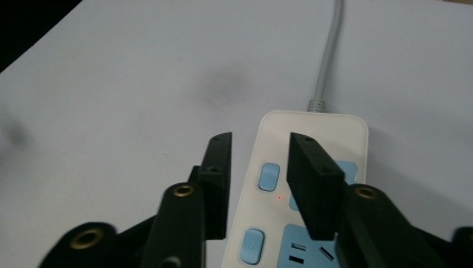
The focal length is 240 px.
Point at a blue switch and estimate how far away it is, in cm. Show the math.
Pixel: (269, 176)
Edge pixels: (266, 190), (272, 164)
Apparent size = sqrt((272 - 266)^2 + (190 - 164)^2) = 27 px
Actual size: about 1.7 cm
Depth = focal length * actual size / apparent size = 240 * 1.7 / 27 = 15.1 cm
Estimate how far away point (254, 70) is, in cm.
23.2
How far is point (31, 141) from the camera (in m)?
0.30
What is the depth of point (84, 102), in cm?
30.4
